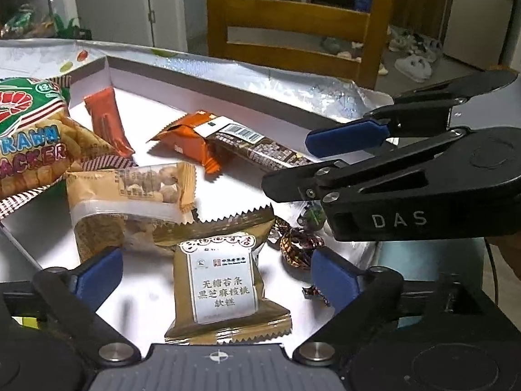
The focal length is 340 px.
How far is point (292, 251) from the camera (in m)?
0.17
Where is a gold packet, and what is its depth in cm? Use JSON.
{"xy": [116, 207], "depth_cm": 16.4}
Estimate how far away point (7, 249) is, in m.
0.19
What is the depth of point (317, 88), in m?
0.29
